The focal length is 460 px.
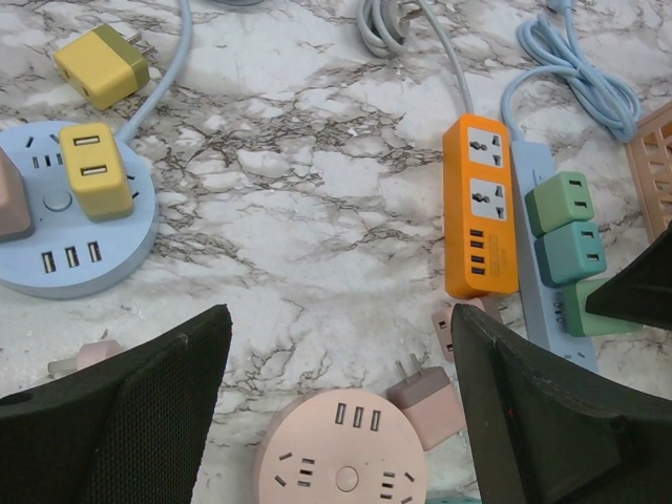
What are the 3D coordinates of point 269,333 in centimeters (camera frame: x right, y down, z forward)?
(-4.6, 5.7, 31.9)

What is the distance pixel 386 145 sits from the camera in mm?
395

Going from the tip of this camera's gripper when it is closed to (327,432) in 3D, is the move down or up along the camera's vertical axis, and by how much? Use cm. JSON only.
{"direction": "down", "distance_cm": 9.1}

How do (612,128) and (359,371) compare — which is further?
(612,128)

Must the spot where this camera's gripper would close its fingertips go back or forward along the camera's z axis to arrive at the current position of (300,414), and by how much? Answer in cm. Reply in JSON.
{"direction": "forward", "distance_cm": 13.1}

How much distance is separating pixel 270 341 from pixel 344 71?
0.245 metres

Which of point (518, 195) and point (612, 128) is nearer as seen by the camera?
point (518, 195)

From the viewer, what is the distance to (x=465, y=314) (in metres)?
0.131

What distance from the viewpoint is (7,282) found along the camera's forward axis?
26.4cm

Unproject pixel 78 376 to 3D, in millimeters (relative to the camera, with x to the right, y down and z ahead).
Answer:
(-49, 24, 88)

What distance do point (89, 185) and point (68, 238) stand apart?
0.162ft

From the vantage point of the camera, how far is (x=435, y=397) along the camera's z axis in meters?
0.309

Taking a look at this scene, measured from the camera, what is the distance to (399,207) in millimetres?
379

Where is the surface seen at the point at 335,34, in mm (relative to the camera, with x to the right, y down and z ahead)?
(0, -199, 417)

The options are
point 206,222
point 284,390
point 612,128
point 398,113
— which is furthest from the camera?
point 612,128

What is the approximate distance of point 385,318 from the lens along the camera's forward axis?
1.134 feet

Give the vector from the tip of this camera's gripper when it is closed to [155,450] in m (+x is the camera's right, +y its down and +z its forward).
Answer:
(-0.039, 0.021, -0.054)

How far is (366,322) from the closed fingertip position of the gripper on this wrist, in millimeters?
196

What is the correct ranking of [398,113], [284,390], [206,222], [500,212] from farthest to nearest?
1. [398,113]
2. [500,212]
3. [206,222]
4. [284,390]

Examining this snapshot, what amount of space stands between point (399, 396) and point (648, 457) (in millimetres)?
268

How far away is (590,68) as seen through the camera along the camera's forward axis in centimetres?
46.1

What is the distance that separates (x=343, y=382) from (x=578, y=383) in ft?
0.838

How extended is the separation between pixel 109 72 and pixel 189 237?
0.123 metres

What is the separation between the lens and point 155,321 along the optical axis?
30.2cm

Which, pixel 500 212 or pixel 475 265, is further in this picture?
pixel 500 212

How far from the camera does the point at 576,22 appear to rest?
0.527 metres

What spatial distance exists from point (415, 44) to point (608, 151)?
23.8cm
